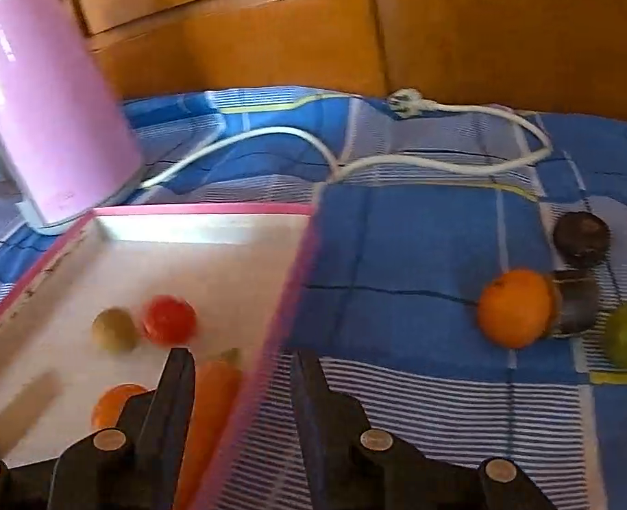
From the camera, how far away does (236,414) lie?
5.99 inches

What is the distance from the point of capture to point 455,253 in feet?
0.812

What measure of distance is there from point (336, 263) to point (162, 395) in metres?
0.176

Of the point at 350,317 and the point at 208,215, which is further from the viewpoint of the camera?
the point at 208,215

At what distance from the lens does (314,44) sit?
415 millimetres

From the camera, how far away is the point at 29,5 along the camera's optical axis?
0.249 m

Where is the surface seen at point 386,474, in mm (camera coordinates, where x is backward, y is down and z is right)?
(-70, 40, 15)

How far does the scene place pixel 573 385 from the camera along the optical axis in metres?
0.169

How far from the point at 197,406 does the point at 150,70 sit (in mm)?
463

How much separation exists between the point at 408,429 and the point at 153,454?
0.419ft

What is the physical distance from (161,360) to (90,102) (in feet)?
0.819

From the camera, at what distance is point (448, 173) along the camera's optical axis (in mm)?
305

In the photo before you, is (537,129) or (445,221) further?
(537,129)

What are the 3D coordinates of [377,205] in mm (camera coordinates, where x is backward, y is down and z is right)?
(-284, -33, 44)

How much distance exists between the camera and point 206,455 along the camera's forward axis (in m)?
0.137

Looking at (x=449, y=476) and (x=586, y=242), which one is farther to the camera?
(x=586, y=242)

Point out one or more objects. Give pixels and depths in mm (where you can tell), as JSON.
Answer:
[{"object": "brownish fruit", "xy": [115, 328], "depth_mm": 210}, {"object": "white cord", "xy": [446, 165]}, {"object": "dark round fruit", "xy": [582, 235], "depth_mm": 222}, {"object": "tomato", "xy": [169, 319], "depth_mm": 211}]

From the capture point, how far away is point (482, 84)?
0.400m
